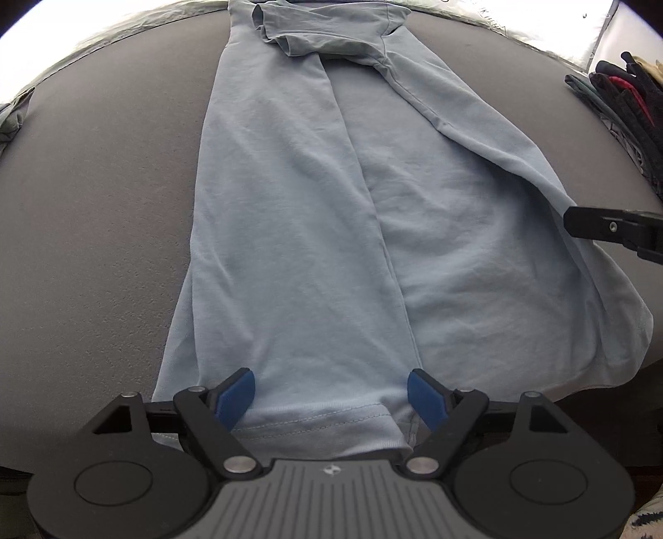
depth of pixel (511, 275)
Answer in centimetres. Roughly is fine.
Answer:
Pixel (511, 275) sits about 19 cm away.
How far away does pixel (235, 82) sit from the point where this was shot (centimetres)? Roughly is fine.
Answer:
Roughly 24 cm.
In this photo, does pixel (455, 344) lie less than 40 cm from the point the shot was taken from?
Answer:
Yes.
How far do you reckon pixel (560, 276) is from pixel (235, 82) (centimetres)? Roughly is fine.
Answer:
Approximately 34 cm.
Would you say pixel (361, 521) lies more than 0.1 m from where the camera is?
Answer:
No.
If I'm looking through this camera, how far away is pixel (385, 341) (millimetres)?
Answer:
Approximately 168 mm.
